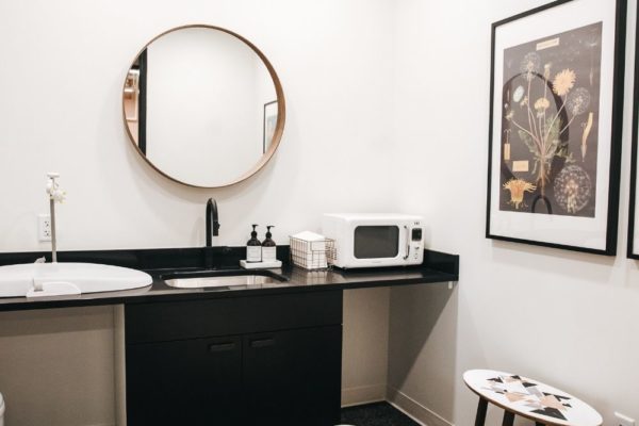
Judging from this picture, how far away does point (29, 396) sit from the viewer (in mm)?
2381

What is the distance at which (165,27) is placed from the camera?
248 centimetres

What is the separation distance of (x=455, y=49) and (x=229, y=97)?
1064 millimetres

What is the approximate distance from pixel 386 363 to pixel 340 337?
2.87ft

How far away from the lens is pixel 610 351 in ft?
6.12

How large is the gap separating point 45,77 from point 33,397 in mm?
1362

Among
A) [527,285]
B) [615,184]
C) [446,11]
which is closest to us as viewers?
[615,184]

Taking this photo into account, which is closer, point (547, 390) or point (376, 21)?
point (547, 390)

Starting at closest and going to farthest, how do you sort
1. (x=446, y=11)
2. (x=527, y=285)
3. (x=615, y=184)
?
(x=615, y=184)
(x=527, y=285)
(x=446, y=11)

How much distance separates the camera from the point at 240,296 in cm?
211

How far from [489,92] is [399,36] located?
0.78 metres

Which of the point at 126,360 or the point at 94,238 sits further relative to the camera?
the point at 94,238

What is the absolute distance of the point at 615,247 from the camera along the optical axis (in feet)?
5.97

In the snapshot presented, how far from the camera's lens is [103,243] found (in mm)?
2434

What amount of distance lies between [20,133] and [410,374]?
2147 mm

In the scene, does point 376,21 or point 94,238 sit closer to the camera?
point 94,238

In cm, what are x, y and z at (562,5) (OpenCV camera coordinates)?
(87, -74, 199)

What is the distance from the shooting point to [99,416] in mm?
2502

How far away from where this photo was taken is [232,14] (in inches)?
103

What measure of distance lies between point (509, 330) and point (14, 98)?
2231 millimetres

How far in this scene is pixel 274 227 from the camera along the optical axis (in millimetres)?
2758

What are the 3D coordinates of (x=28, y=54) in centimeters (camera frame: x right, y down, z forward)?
(-119, -65, 228)

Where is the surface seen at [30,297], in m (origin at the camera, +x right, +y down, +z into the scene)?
(-0.98, 0.29, 1.88)
